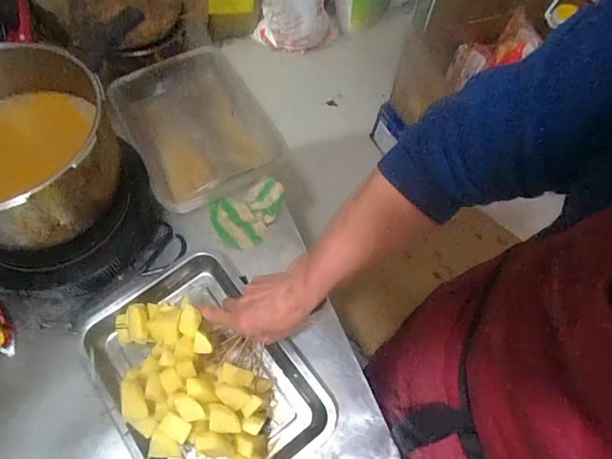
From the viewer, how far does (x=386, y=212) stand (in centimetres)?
46.6

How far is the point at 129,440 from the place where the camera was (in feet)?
1.988

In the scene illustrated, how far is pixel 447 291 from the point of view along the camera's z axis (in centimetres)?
56.6

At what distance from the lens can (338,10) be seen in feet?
7.350

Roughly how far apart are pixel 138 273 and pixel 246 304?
293mm

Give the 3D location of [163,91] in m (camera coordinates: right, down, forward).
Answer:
(-0.320, -0.309, 0.948)

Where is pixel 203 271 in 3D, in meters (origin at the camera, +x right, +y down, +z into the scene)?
(-0.186, 0.076, 0.774)

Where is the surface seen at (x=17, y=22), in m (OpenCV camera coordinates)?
(-0.537, -0.386, 0.766)

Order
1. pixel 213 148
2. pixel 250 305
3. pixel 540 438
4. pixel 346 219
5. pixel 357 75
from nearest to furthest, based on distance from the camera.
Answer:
pixel 540 438 → pixel 346 219 → pixel 250 305 → pixel 213 148 → pixel 357 75

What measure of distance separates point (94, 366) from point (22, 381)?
0.516ft

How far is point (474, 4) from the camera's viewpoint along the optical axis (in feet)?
5.092

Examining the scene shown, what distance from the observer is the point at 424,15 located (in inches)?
61.39

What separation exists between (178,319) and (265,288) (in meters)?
0.141

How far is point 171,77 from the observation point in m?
0.952

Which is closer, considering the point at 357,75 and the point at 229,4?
the point at 229,4

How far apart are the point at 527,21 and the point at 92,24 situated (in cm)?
151.3

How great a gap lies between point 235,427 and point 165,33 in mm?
799

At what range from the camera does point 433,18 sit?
1.569m

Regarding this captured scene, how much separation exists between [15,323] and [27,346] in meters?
0.047

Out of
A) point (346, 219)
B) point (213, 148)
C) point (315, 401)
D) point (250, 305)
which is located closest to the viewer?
point (346, 219)

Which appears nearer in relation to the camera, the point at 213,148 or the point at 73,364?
the point at 73,364

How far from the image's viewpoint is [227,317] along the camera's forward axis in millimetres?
604
